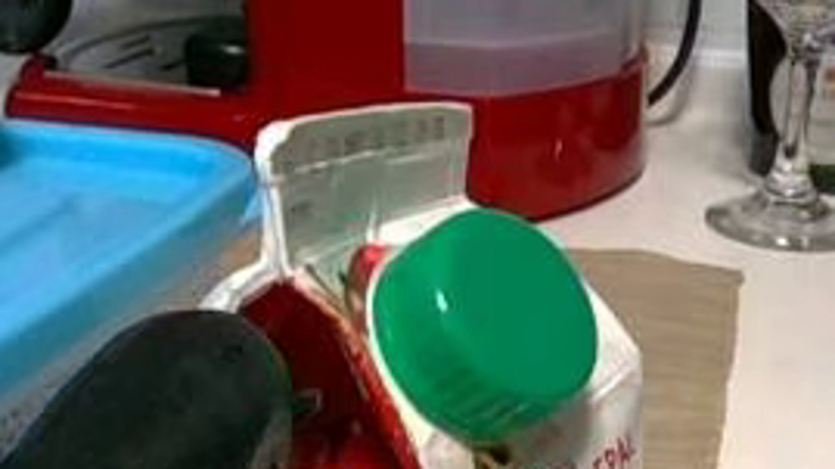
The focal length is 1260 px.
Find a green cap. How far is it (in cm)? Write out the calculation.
Pixel: (482, 312)
Edges: (436, 228), (533, 422)
Span in the image = √((533 − 436)² + (422 − 228)²) = 217 px
Physical span ≈ 2.6 cm
Distance from the camera = focal length × physical span / span in the image = 1260 × 2.6 / 217 = 15.1 cm
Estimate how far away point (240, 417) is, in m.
0.086
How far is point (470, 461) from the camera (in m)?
0.152
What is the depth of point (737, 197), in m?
0.525
